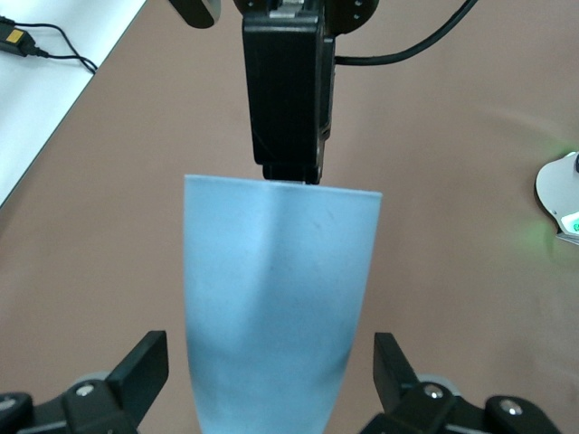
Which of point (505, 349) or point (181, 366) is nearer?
point (181, 366)

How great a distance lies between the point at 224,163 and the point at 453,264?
46.3cm

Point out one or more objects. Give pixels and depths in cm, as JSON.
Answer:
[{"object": "cup", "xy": [276, 289], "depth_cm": 13.9}]

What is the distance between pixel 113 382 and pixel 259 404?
64 mm

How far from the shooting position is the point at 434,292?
24.27 inches

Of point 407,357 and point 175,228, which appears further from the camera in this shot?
point 175,228

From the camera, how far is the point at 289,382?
151mm

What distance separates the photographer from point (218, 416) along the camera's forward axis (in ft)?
0.516

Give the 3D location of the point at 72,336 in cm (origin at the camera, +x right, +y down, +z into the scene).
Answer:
(-34.5, 18.2, 54.6)

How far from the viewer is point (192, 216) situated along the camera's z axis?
14.4 cm

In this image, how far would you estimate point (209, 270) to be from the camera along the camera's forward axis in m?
0.143

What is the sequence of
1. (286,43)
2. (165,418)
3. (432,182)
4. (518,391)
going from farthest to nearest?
(432,182)
(518,391)
(165,418)
(286,43)

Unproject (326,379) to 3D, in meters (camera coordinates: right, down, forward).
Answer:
(0.015, 0.071, 0.157)

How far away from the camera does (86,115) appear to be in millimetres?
676

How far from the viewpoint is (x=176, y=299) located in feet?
1.897

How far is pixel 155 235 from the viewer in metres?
0.610

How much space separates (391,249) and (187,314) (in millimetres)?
531

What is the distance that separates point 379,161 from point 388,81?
201 millimetres
